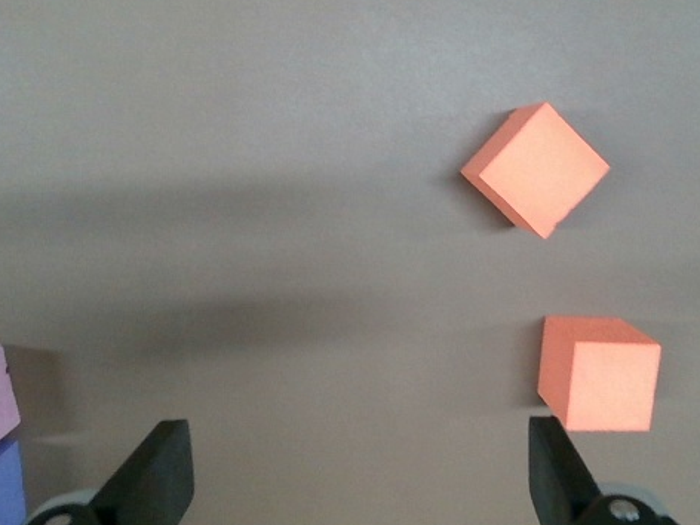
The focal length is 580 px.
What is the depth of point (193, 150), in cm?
39.0
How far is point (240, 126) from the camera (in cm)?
39.1
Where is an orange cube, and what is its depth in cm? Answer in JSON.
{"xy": [598, 362], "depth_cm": 37.7}
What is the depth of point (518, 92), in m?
0.405
